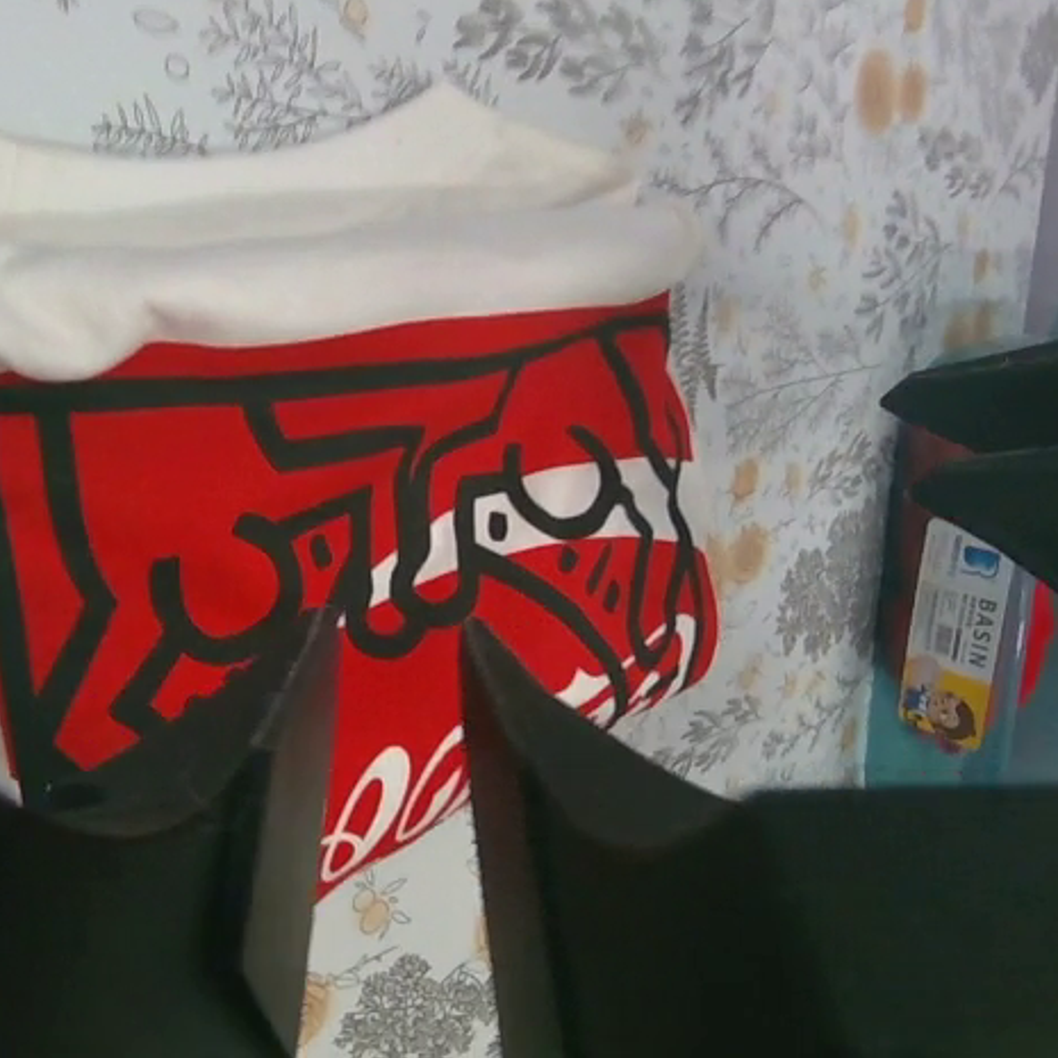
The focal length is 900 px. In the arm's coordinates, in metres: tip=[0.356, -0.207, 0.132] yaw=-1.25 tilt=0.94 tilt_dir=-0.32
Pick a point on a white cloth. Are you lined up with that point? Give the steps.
White cloth: at (3, 253)
Spot straight below the gripper: (168, 551)
Offset right in the image ≈ -0.030 m
Offset up in the image ≈ 0.069 m
Image right, in the arm's axes = (cos(yaw), sin(yaw)) = (cos(-1.25), sin(-1.25)) = (0.315, -0.949)
Image up, in the arm's axes = (-sin(yaw), cos(yaw)) = (0.949, 0.315)
Move = offset right × image right + offset up × image up = -0.030 × (0.315, -0.949) + 0.069 × (0.949, 0.315) = (0.056, 0.050) m
New position = tip + move = (0.356, -0.207) + (0.056, 0.050) = (0.412, -0.157) m
Length of the move = √(0.056² + 0.050²) = 0.075 m
Lined up (within 0.02 m)? 0.075 ≥ 0.02, so no
